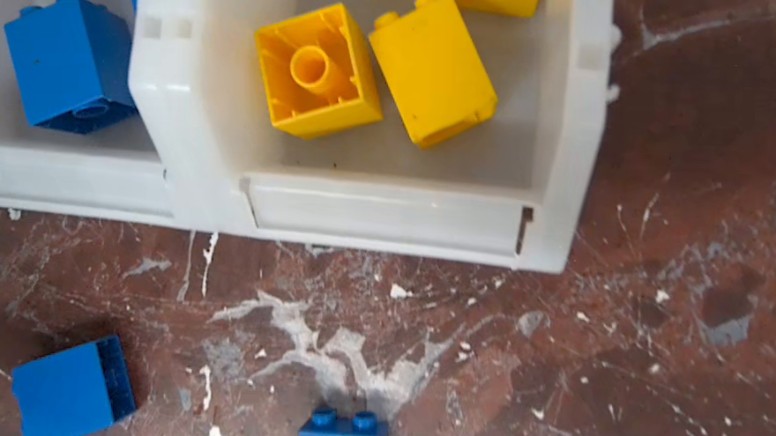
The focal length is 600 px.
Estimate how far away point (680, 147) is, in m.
0.223
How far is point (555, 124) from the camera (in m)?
0.173
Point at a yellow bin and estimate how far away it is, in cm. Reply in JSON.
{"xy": [390, 212], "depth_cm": 19.4}
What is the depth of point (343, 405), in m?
0.235
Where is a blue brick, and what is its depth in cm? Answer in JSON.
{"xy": [71, 394], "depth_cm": 23.5}
